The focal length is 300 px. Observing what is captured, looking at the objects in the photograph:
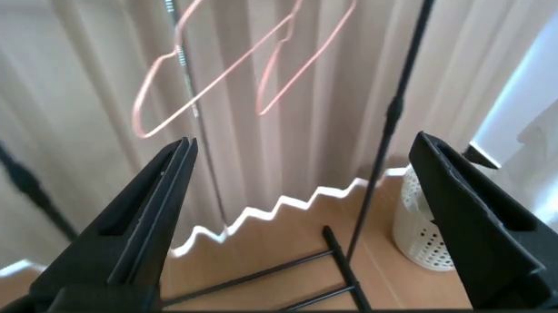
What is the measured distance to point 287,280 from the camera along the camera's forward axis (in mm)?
1198

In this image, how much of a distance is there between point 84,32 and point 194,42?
24.6 cm

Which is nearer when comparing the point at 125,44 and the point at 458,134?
the point at 125,44

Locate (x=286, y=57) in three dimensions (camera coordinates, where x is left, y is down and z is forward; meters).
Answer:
(-0.026, -0.317, 0.948)

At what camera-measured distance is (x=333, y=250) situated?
1.268 metres

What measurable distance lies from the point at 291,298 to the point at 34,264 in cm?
108.4

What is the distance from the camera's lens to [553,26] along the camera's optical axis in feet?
3.845

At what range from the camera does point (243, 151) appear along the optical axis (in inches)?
45.13

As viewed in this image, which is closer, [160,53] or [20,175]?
[20,175]

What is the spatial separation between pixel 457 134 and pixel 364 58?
0.839m

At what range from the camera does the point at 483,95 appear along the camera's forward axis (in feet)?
4.509

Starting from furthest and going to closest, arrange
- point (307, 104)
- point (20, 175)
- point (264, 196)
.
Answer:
1. point (264, 196)
2. point (307, 104)
3. point (20, 175)

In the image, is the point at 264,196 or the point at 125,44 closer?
the point at 125,44

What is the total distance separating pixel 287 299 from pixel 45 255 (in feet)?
3.263

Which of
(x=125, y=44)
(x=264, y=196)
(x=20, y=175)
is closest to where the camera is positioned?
(x=20, y=175)

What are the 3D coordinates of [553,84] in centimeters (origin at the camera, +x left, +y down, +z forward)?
(-113.7, -29.8, 120.8)

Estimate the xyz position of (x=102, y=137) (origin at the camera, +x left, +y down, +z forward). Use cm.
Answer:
(53.0, -5.7, 88.8)

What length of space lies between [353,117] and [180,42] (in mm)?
713

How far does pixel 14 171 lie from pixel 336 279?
3.582 ft

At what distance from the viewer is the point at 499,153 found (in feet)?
4.905

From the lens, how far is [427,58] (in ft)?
3.590

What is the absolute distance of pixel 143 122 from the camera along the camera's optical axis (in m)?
0.903

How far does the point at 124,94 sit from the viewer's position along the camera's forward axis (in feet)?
2.688
